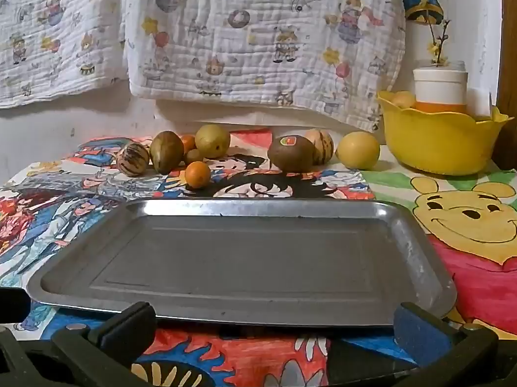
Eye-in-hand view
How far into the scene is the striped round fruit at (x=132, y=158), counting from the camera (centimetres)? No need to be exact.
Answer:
Depth: 47 centimetres.
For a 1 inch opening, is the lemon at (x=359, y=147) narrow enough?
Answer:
no
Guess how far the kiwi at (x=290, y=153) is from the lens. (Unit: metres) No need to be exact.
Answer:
I'd say 0.49 metres.
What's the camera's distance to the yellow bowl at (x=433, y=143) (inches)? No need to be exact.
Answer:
It's roughly 18 inches from the lens.
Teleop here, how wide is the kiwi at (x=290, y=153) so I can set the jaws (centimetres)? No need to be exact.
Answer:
The kiwi at (x=290, y=153): about 7 centimetres.
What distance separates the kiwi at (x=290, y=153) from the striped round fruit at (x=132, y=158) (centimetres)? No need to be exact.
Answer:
It's about 22 centimetres.
